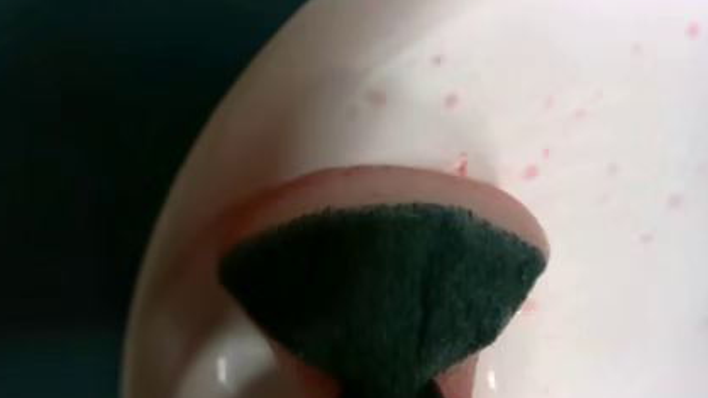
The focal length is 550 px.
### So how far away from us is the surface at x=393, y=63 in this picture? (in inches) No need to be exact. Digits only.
4

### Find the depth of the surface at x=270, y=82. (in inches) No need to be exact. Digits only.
4

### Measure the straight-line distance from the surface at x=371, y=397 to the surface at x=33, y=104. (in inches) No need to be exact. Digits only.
3

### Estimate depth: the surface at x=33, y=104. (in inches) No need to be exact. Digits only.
4

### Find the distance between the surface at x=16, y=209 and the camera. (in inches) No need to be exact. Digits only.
4

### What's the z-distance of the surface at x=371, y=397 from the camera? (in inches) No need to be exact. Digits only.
3

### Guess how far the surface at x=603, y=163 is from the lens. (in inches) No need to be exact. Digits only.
4

